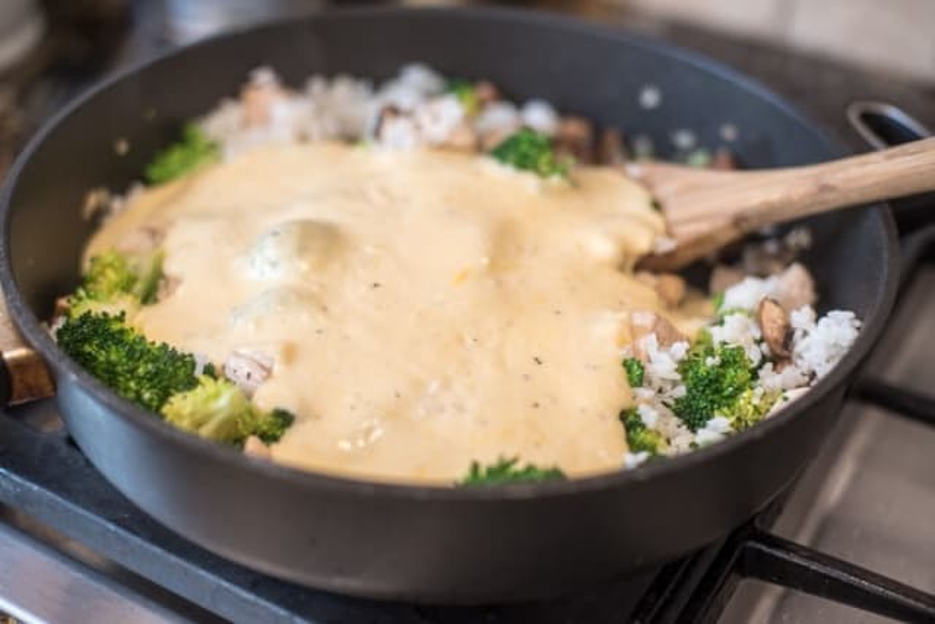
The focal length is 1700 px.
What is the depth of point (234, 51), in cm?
68.5
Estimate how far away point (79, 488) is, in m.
0.539
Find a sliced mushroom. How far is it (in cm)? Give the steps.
Location: (775, 328)
Opposite edges: (766, 298), (785, 358)
Size in the image = sqrt((785 - 766)**2 + (358 - 298)**2) = 63 px
Real size ~ 2.1 cm
Depth = focal length * real size / size in the image = 1700 * 2.1 / 63 = 56.7 cm
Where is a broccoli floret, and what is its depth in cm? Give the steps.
Location: (126, 358)
Opposite edges: (62, 326), (189, 389)
Size in the image = sqrt((189 - 62)**2 + (389 - 326)**2) = 142 px
Real size ~ 4.4 cm
Depth = focal length * real size / size in the image = 1700 * 4.4 / 142 = 52.7 cm
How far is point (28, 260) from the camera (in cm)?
58.4
